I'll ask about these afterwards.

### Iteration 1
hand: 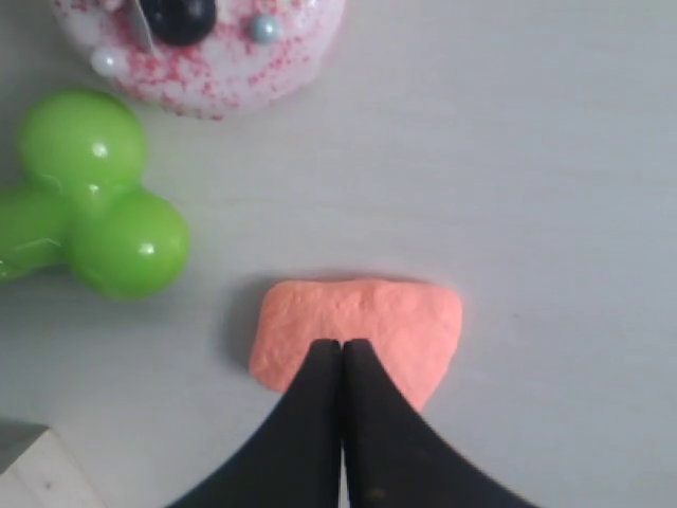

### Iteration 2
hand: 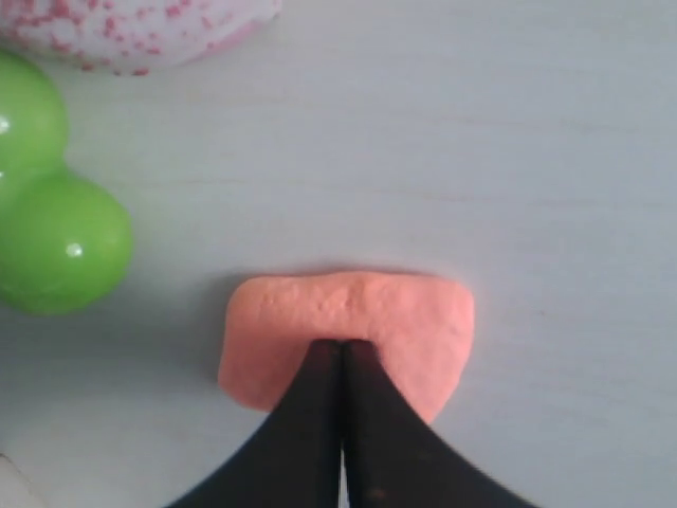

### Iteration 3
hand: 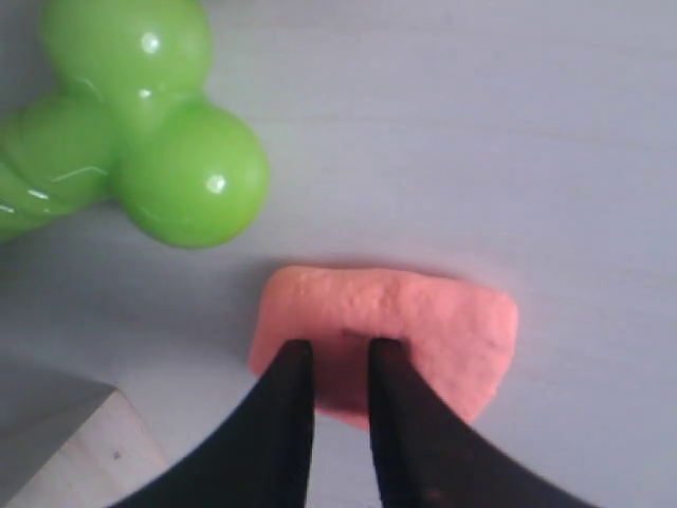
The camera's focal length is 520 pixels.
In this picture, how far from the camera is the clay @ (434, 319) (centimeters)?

11.2

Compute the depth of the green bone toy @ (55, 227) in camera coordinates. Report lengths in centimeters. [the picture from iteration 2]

10.4

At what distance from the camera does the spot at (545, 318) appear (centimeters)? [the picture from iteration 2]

12.6

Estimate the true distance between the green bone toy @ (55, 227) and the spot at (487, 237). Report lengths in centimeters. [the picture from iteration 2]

9.2

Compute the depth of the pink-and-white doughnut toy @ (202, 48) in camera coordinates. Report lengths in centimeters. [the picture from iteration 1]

10.9

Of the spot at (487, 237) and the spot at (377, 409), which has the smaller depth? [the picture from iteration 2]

spot at (377, 409)

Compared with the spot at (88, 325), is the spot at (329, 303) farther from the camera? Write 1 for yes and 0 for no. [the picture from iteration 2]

0

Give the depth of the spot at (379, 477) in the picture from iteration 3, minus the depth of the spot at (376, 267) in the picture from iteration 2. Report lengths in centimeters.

-2.2

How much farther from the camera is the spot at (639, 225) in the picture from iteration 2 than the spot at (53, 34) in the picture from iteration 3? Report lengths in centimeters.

2.3

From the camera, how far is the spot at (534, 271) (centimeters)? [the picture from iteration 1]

15.3

